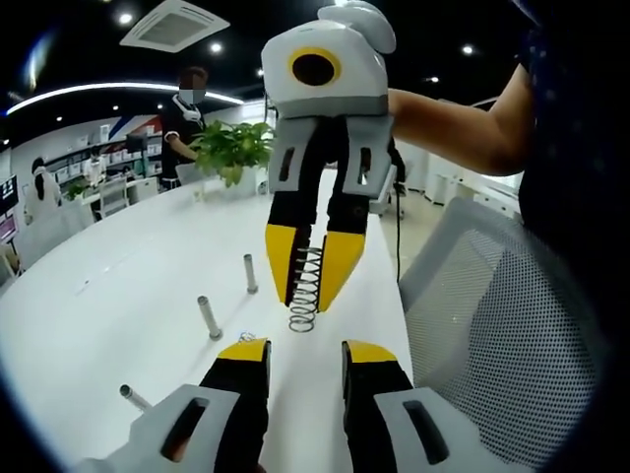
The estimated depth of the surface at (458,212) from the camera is 24cm.
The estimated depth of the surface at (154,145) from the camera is 302cm.
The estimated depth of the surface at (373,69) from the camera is 8cm.
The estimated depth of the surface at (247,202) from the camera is 73cm.
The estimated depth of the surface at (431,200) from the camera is 409cm.
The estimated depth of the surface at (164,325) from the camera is 21cm.
